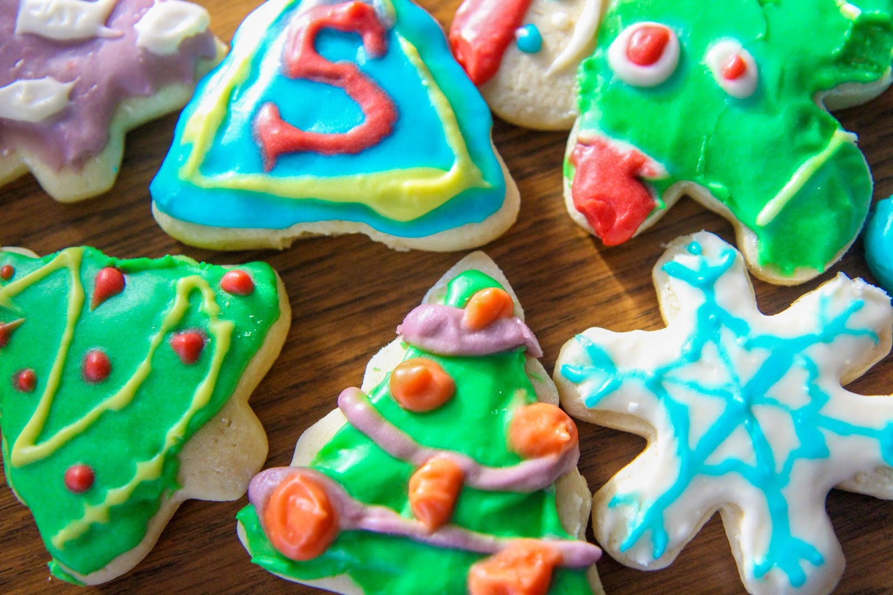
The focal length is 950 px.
Query: the white icing at (643, 71), width
Use inches. Leave out the unit.
Result: 0.6
Query: Teleop here, how wide is the red icing at (611, 188) so I can set the jaws? Use inches. Leave out the unit.
Result: 0.8
Query: the orange icing ornament at (300, 518) how wide
Use inches. Leave out the unit.
Result: 0.7
